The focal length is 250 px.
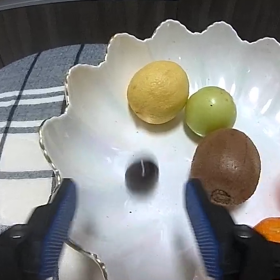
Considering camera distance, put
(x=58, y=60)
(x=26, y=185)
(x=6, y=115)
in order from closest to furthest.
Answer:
1. (x=26, y=185)
2. (x=6, y=115)
3. (x=58, y=60)

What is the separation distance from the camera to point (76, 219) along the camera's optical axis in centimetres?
14.3

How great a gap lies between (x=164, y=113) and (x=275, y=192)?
129 millimetres

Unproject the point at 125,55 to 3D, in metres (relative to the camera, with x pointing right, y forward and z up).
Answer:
(-0.013, 0.231, 0.082)

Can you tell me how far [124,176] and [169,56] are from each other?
135 millimetres

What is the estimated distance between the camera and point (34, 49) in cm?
71.9

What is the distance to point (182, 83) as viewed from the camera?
213 mm

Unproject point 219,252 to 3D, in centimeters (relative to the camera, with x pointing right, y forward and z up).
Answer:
(2.7, 7.5, -3.8)

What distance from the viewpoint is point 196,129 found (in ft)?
0.70

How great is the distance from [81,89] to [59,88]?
9.4 centimetres

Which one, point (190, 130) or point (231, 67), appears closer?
point (190, 130)

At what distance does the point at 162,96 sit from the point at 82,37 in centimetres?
60.0

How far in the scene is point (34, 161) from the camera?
222 mm

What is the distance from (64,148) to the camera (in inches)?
6.80

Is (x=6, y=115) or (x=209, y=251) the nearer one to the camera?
(x=209, y=251)

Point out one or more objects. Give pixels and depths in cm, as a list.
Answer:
- white scalloped bowl (274,71): 24.3 cm
- dark plum (142,177): 20.9 cm
- small orange (277,230): 14.7 cm

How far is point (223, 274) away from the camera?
0.223ft

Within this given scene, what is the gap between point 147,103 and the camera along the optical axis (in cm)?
20.9
